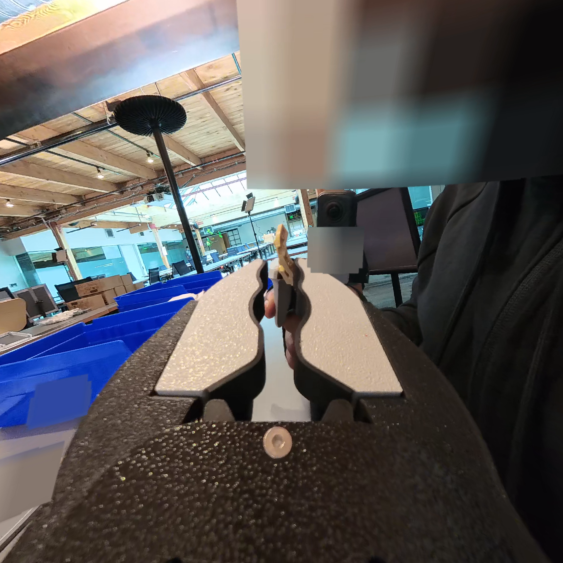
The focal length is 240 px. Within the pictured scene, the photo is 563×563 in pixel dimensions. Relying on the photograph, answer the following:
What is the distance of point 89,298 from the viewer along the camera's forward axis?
91.33 inches

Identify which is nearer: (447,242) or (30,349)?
(447,242)

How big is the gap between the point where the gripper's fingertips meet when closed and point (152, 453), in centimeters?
10.9

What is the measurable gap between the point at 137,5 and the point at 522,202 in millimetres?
2818

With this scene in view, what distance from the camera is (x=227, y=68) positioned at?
10.926 ft

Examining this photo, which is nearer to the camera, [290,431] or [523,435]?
[290,431]

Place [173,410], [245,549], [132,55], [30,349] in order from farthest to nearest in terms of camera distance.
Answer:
[132,55]
[30,349]
[173,410]
[245,549]

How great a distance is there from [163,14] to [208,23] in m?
0.345

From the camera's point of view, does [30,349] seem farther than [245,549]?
Yes

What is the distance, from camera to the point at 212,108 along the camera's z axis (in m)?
3.791

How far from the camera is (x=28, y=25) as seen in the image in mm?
1721

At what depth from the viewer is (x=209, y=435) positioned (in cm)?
5.0

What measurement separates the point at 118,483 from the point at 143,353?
35mm

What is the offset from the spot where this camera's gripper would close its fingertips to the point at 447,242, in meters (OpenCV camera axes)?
(0.161, -0.027, 0.086)

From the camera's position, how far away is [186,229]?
1588mm

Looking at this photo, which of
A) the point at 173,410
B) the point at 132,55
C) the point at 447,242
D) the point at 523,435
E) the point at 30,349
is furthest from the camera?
the point at 132,55

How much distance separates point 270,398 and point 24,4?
2.526 meters

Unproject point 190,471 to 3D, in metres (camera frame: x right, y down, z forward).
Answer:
(-0.017, 0.036, 0.045)

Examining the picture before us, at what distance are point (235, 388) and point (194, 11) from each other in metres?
2.681

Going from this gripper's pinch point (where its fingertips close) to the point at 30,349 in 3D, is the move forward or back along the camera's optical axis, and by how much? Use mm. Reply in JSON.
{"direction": "forward", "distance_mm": 296}

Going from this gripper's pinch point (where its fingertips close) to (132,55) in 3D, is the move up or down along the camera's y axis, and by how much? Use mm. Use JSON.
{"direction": "up", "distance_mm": 1760}

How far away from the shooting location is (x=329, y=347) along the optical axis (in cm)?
7.5

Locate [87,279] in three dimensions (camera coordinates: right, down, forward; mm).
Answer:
(-2328, -19, 2830)

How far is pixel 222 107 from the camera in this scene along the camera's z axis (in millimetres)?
4172

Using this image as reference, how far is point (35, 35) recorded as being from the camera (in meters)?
1.797

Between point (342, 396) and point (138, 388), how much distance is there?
0.055 meters

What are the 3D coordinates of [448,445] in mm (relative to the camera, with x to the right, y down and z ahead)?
(37, 36, 52)
